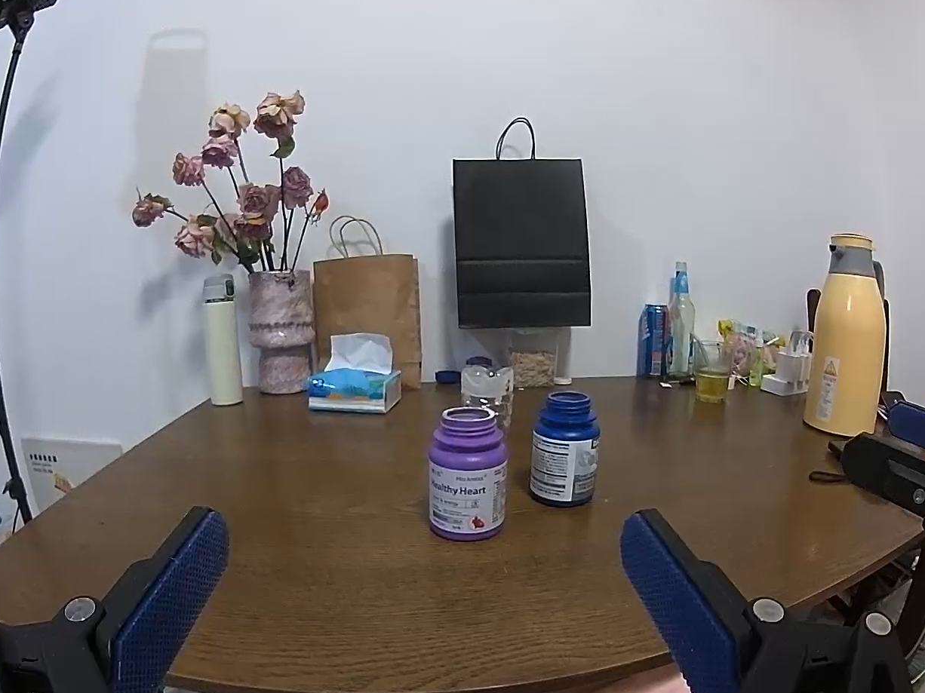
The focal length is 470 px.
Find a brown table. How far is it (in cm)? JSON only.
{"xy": [313, 574], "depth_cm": 31.0}
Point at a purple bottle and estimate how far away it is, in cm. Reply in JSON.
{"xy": [468, 476], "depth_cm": 34.4}
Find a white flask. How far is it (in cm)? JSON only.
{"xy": [222, 340], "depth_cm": 77.8}
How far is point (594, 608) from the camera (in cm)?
26.0
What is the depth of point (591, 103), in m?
0.88
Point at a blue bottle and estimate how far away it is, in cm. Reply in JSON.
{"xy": [564, 447], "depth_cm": 39.4}
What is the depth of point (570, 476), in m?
0.40
